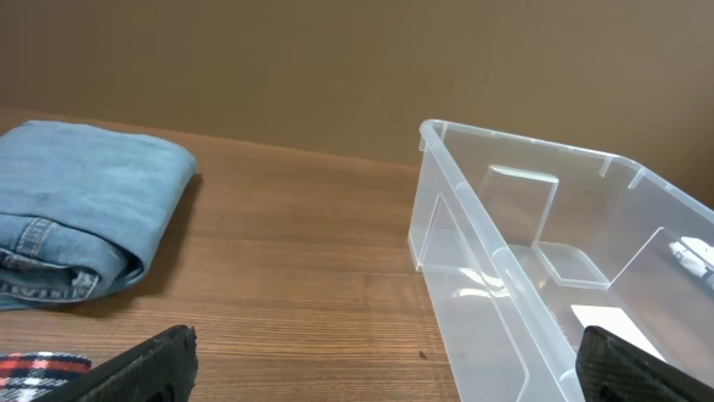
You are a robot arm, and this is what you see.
- I need to center on the plaid cloth at (37, 370). Shift left or right?
A. left
B. right
- A
- Sideways move to line up with the denim at (93, 180), please.
A. 25.8 cm to the left
B. 25.8 cm to the right
- A
- In gripper-forward terms, how far away is the denim at (93, 180) from the tips?
A. 15.6 cm
B. 10.0 cm
C. 24.3 cm
- C
- Along the approach axis only, how far from the fingertips to the plaid cloth at (37, 370)?
A. 4.4 cm
B. 6.6 cm
- B
